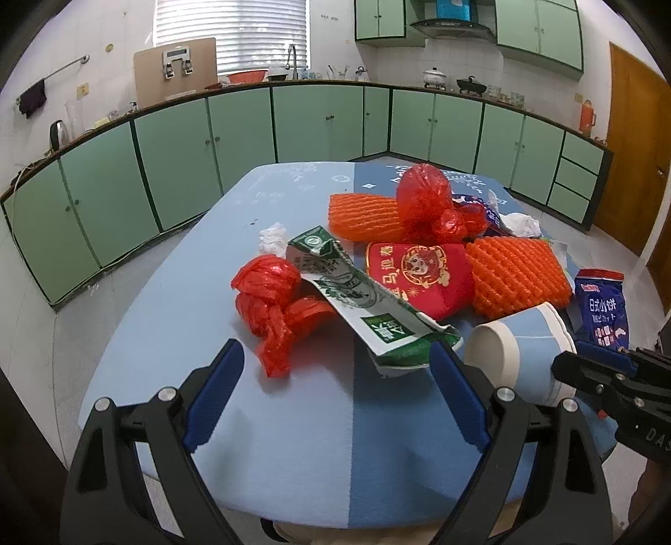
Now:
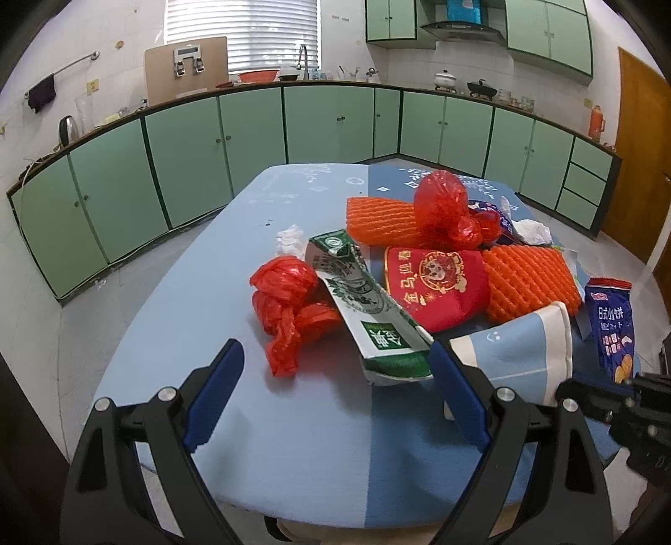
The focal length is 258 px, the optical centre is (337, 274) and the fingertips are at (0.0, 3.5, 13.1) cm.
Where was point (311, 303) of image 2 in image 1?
[298, 299]
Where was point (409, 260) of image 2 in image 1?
[391, 256]
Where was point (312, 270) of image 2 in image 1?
[294, 267]
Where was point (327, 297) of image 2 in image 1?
[314, 291]
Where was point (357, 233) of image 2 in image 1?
[339, 230]
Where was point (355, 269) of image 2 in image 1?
[340, 265]
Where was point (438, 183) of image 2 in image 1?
[419, 177]
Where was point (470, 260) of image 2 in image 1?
[453, 253]
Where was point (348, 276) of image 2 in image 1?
[333, 272]
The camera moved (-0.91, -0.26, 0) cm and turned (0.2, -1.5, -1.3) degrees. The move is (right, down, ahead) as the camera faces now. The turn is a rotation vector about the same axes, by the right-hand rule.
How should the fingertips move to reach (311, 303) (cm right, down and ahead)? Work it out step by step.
In image 1: (298, 299)
Lens distortion: small
Without the rotation = (298, 299) rotated by (-0.2, 1.5, 1.3) degrees = (304, 299)
Shift in x = 304 - 311 = -7 px, too small to triangulate
Depth by eye ≈ 17.2 cm
Right of the camera = (x - centre x) · depth / focal length = (311 - 337) · 17.2 / 258 = -1.7 cm
Down from the camera = (y - centre y) · depth / focal length = (303 - 274) · 17.2 / 258 = 1.9 cm
Offset = (right, down, depth) - fingertips = (-1.7, 1.9, 17.2) - (0.0, 3.5, 13.1) = (-1.7, -1.6, 4.1) cm
Between the fingers? no
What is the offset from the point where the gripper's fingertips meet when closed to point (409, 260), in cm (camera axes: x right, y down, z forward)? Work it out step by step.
In image 1: (391, 256)
Lens distortion: too large to triangulate
Depth by eye ≈ 21.1 cm
Right of the camera ≈ 6.1 cm
Down from the camera ≈ -1.1 cm
Offset = (right, down, depth) - fingertips = (6.1, -1.1, 21.1) - (0.0, 3.5, 13.1) = (6.1, -4.6, 8.0) cm
Between the fingers? no
